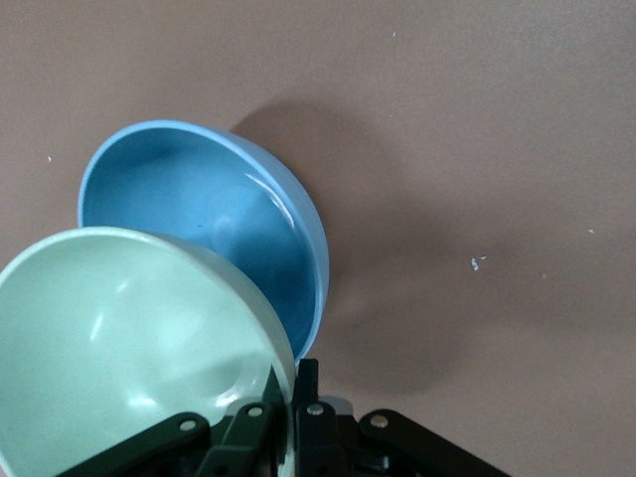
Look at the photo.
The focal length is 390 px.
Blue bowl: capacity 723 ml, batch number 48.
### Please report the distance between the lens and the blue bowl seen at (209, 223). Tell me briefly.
21.4 centimetres.

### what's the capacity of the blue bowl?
723 ml

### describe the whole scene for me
A pale green bowl and a blue bowl sit on the left side of the view, with the green one overlapping the blue one, against a plain brownish surface. Black gripper fingers come in from the bottom edge, at the rim of the green bowl. The right side is mostly empty apart from soft shadows and a few small pale specks.

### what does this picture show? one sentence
A black gripper at the rim of a pale green bowl that partly covers a blue bowl, over a brownish surface.

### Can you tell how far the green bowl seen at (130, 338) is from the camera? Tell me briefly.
19.1 centimetres.

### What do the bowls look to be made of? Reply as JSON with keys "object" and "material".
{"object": "bowls", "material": "plastic"}

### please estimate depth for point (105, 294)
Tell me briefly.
18.1 centimetres from the camera.

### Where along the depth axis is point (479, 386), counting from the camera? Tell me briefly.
Estimated at 19.3 centimetres.

